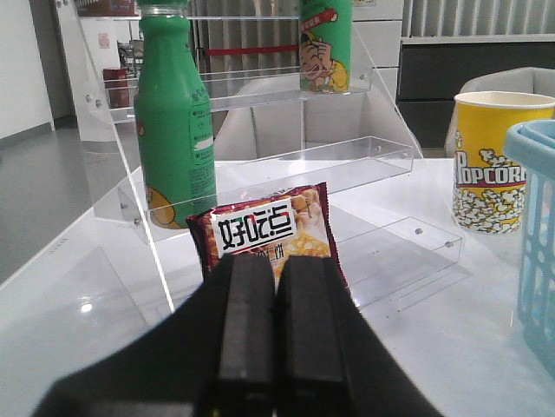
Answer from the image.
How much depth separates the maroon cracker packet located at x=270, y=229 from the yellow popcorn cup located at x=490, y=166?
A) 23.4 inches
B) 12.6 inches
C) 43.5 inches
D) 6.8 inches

D

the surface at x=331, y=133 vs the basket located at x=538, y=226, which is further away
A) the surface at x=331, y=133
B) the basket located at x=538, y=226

A

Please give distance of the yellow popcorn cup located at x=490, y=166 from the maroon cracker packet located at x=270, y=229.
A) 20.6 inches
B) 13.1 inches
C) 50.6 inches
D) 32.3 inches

B

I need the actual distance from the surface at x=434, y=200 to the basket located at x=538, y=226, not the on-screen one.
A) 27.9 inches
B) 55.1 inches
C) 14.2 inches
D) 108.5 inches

C

